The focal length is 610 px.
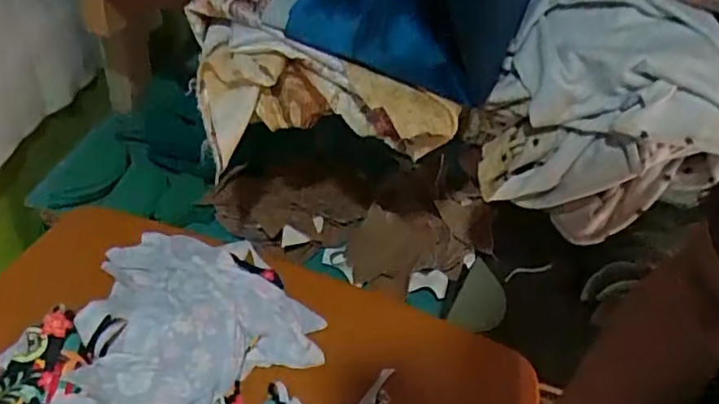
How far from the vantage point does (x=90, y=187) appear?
729 mm

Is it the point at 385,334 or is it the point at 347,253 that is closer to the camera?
the point at 385,334

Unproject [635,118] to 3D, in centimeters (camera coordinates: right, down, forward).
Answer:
(20.4, -6.2, 45.8)

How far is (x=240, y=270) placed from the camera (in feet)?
1.80

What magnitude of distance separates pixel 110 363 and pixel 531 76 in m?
0.40

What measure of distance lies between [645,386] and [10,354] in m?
0.43

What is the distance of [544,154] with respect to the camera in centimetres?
50.9

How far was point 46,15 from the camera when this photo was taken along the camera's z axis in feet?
2.49

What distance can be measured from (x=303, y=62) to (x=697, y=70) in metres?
0.30

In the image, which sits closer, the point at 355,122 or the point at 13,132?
the point at 355,122

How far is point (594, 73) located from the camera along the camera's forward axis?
0.47m

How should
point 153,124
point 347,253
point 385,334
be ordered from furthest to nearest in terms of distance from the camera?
1. point 153,124
2. point 347,253
3. point 385,334

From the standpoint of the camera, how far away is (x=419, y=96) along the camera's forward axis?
1.642ft

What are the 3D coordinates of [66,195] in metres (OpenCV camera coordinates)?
(-0.360, -0.009, 0.726)

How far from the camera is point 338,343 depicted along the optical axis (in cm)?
52.7

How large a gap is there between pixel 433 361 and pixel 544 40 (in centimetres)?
28.0

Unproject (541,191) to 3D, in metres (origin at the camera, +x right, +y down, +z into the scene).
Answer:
(0.152, -0.009, 0.517)

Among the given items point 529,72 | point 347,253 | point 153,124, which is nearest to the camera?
point 529,72

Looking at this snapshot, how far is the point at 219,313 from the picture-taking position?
51.0 centimetres

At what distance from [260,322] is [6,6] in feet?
1.65

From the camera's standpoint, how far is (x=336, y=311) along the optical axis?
0.55m

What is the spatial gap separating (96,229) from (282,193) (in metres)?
0.23
